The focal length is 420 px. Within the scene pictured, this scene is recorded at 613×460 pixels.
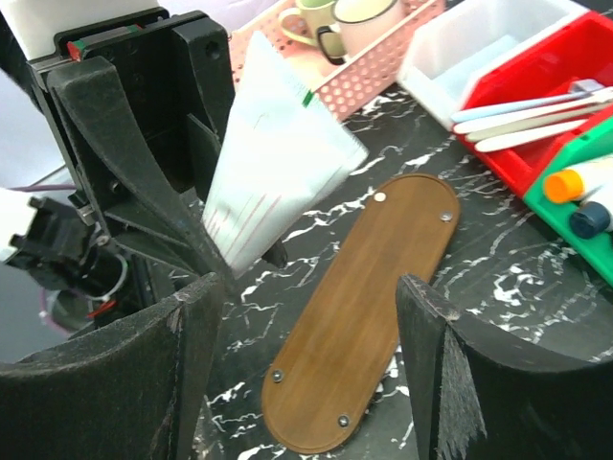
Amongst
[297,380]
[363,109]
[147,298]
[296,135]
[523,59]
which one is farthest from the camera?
[363,109]

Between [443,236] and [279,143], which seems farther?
[443,236]

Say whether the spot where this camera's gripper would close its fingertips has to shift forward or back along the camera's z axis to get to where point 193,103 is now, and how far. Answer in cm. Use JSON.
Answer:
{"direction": "forward", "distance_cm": 4.8}

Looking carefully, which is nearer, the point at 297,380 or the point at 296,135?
the point at 296,135

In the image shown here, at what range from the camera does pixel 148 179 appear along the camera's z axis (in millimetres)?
180

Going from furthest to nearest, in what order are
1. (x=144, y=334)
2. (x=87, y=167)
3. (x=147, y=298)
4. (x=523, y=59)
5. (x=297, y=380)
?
(x=147, y=298) > (x=523, y=59) > (x=297, y=380) > (x=87, y=167) > (x=144, y=334)

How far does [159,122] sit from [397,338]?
0.908 ft

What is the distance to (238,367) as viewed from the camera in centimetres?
44.7

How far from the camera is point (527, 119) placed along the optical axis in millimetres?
423

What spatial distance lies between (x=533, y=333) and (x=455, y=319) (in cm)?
32.6

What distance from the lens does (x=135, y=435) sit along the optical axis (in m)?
0.081

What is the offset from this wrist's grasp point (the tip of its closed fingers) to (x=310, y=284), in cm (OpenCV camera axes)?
(0.5, 4.2, 31.8)

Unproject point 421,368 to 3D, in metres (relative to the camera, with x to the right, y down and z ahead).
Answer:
(0.031, 0.037, 0.107)

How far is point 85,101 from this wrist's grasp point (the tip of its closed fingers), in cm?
10.6

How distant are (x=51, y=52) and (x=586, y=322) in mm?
422

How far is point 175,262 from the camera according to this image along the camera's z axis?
0.217 metres

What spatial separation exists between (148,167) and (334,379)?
0.275 meters

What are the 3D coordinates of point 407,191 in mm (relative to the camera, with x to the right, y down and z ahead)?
(112, -43, 452)

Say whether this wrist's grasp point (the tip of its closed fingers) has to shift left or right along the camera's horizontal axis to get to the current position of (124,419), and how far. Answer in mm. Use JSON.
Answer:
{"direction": "left", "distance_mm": 34}

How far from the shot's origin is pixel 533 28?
495mm

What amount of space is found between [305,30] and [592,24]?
0.397 m

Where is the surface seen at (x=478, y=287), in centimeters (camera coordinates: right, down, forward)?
(17.0, 5.6, 40.0)

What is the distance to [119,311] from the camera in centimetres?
53.9

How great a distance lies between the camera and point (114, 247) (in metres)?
0.581

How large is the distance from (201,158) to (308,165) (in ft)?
0.352

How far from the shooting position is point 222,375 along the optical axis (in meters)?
0.448
